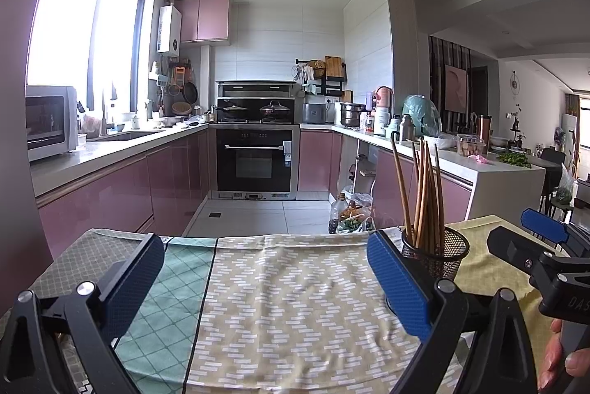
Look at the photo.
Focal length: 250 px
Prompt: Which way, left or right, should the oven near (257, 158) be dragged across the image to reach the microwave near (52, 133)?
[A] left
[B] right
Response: A

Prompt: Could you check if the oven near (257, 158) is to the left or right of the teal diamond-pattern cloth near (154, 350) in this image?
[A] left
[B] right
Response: B

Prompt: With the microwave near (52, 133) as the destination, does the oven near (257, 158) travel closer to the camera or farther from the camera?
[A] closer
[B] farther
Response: A

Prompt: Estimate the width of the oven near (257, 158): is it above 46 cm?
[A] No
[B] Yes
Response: B

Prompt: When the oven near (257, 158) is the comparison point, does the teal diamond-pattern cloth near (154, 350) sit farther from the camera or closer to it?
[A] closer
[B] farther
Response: A

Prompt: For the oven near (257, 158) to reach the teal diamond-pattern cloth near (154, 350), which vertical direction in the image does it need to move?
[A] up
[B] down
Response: B

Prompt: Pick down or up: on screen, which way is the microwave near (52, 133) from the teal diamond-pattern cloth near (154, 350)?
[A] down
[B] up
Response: B

